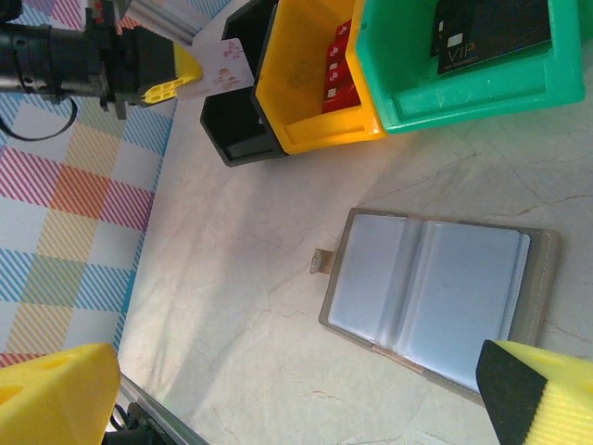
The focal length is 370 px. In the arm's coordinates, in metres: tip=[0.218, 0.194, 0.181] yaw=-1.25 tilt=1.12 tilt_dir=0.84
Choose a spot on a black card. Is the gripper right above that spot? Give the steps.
Black card: pixel (491, 33)
Where the gripper would land: (522, 375)
Gap right in the picture ≈ 0.041 m (measured parallel to the ground, though from here the point appears left of the landing spot)
Gap up in the picture ≈ 0.220 m
Picture right, in the arm's axes = (cos(yaw), sin(yaw)) = (cos(-1.25), sin(-1.25)) = (0.315, -0.949)
Picture up, in the arm's axes = (-sin(yaw), cos(yaw)) = (0.949, 0.315)
Move = gap right · picture right + gap up · picture up = 0.041 · (0.315, -0.949) + 0.220 · (0.949, 0.315) = (0.222, 0.030) m
Goal = tip + move = (0.218, 0.194) + (0.222, 0.030) = (0.440, 0.224) m
Distance to move = √(0.222² + 0.030²) = 0.224 m
Lined up (within 0.02 m)? 0.224 ≥ 0.02, so no
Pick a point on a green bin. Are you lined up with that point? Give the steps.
Green bin: pixel (463, 97)
Where the gripper would land: (522, 375)
Gap right in the picture ≈ 0.019 m (measured parallel to the ground, though from here the point appears left of the landing spot)
Gap up in the picture ≈ 0.160 m
Picture right, in the arm's axes = (cos(yaw), sin(yaw)) = (cos(-1.25), sin(-1.25)) = (0.315, -0.949)
Picture up, in the arm's axes = (-sin(yaw), cos(yaw)) = (0.949, 0.315)
Move = gap right · picture right + gap up · picture up = 0.019 · (0.315, -0.949) + 0.160 · (0.949, 0.315) = (0.158, 0.032) m
Goal = tip + move = (0.218, 0.194) + (0.158, 0.032) = (0.376, 0.226) m
Distance to move = √(0.158² + 0.032²) = 0.161 m
Lined up (within 0.02 m)? 0.161 ≥ 0.02, so no
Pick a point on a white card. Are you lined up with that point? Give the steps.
White card: pixel (225, 63)
Where the gripper would land: (522, 375)
Gap right in the picture ≈ -0.176 m
Gap up in the picture ≈ 0.308 m
Picture right, in the arm's axes = (cos(yaw), sin(yaw)) = (cos(-1.25), sin(-1.25)) = (0.315, -0.949)
Picture up, in the arm's axes = (-sin(yaw), cos(yaw)) = (0.949, 0.315)
Move = gap right · picture right + gap up · picture up = -0.176 · (0.315, -0.949) + 0.308 · (0.949, 0.315) = (0.237, 0.264) m
Goal = tip + move = (0.218, 0.194) + (0.237, 0.264) = (0.455, 0.458) m
Distance to move = √(0.237² + 0.264²) = 0.355 m
Lined up (within 0.02 m)? 0.355 ≥ 0.02, so no
